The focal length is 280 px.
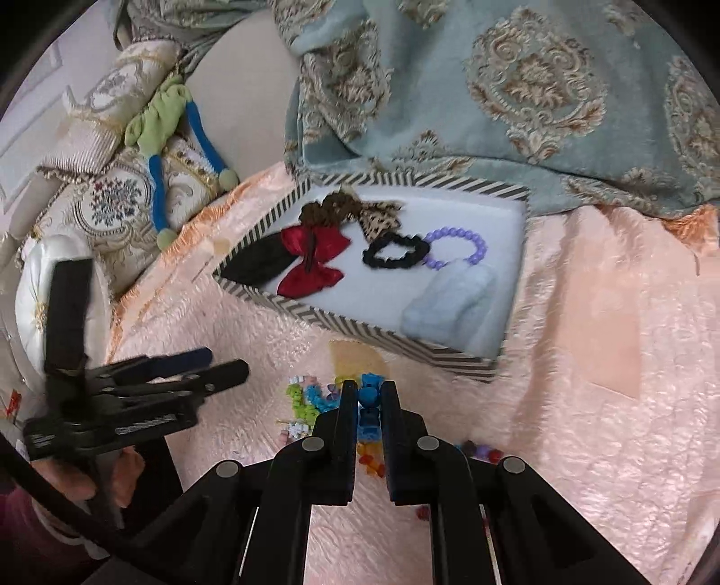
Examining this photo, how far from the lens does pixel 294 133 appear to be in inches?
17.33

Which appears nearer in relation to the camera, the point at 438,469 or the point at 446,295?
the point at 438,469

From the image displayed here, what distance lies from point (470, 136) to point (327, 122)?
0.253 m

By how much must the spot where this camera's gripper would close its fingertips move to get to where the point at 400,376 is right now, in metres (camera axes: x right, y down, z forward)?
(0.027, 0.006, 0.075)

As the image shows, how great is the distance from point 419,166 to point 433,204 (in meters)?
0.093

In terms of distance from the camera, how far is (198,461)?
19.8cm

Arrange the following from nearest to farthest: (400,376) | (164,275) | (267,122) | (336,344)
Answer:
(400,376) → (336,344) → (164,275) → (267,122)

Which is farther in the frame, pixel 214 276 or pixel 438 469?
pixel 214 276

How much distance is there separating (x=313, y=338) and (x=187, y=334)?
0.186 m

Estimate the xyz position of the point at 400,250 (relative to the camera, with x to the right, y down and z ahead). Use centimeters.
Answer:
(4.0, -7.3, 28.5)

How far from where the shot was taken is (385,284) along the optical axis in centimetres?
26.2

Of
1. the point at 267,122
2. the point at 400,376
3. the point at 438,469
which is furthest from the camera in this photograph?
the point at 267,122

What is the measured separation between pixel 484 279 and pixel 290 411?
7.16 inches

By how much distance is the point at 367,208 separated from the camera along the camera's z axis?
1.059ft

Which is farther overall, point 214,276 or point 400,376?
point 214,276

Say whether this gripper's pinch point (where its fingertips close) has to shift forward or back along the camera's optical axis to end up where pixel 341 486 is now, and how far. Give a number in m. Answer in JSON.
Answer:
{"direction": "back", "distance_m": 0.067}

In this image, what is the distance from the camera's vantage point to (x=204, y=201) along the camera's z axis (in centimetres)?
68.4

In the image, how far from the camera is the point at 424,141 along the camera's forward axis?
0.360 metres

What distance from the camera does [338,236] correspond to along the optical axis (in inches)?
12.16

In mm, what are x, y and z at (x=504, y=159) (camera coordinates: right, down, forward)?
(200, -226, 308)

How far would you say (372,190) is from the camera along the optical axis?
36.2 centimetres

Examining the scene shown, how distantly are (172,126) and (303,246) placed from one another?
2.588 ft

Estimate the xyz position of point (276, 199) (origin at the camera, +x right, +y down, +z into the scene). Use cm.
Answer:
(-16.5, -23.0, 47.7)

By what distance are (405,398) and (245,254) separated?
234mm

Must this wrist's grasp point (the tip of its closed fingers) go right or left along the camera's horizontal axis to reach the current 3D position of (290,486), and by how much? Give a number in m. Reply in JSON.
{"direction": "left", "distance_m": 0.019}

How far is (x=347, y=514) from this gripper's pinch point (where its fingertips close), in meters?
0.090

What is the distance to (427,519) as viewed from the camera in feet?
0.429
